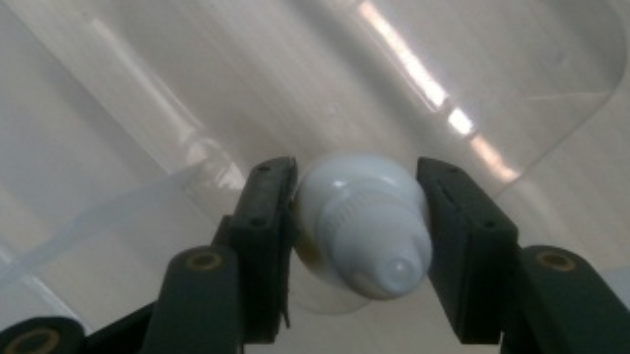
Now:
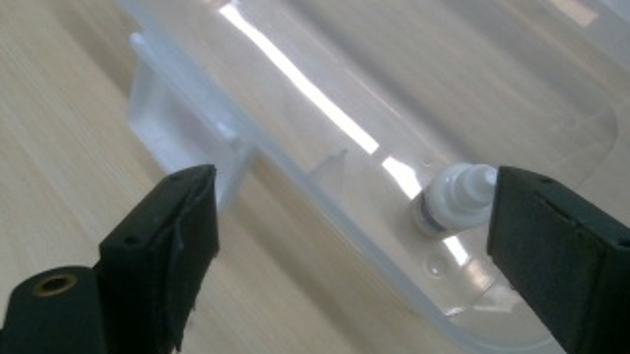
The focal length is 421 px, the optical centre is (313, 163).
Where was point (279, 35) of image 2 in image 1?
out of view
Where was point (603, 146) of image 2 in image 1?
[594, 96]
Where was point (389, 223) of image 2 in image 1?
hidden
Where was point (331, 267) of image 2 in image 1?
hidden
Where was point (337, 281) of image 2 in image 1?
hidden
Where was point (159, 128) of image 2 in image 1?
out of view
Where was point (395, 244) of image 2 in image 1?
hidden
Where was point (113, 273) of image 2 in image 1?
on the gripper
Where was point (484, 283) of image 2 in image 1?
hidden
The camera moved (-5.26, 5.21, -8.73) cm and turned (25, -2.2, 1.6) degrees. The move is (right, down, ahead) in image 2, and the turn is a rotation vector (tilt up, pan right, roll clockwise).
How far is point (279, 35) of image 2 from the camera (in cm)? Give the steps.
In image 1: out of view, so can't triangulate
Depth by eye ≈ 27.3 cm
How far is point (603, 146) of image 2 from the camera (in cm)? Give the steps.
In image 1: (594, 96)
Lens distortion: small
Corrected for the turn = (594, 96) rotated by (-25, 2.2, -1.6) degrees = (626, 275)
Shift in y = 275 - 146 = 129 px
Pixels from centre = 275 - 163 = 112 px
Depth = (focal length * move down - pixels from centre * move ahead) / shift = (421 * 5.21 - 112 * (-8.73)) / 129 = (2193.41 - (-977.76)) / 129 = 3171.17 / 129 = 24.6 cm
